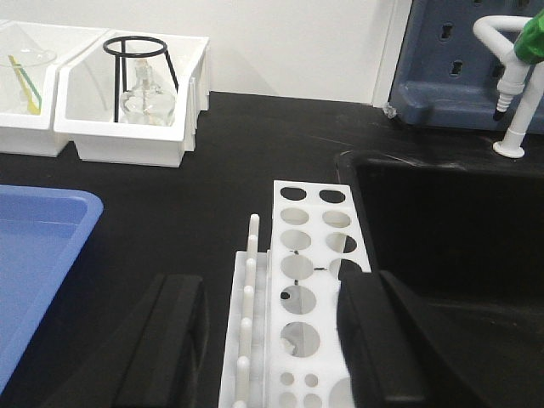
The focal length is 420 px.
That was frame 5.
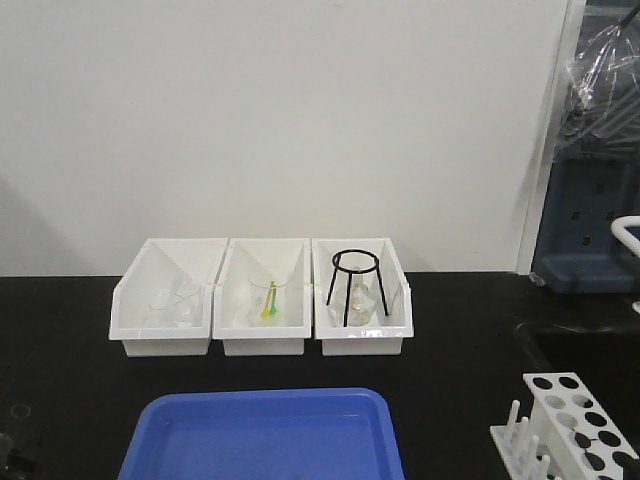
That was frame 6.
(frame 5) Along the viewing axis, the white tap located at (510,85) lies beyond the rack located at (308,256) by 133 mm.
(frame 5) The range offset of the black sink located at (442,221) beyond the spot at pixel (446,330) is 564 mm.
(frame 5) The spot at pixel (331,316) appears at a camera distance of 257 mm.
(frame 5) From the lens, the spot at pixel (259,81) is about 760 mm away.
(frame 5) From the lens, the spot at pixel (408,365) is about 81 mm away.
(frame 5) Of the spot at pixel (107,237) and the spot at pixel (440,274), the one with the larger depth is the spot at pixel (440,274).
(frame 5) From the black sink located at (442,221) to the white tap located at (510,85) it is 267 mm.
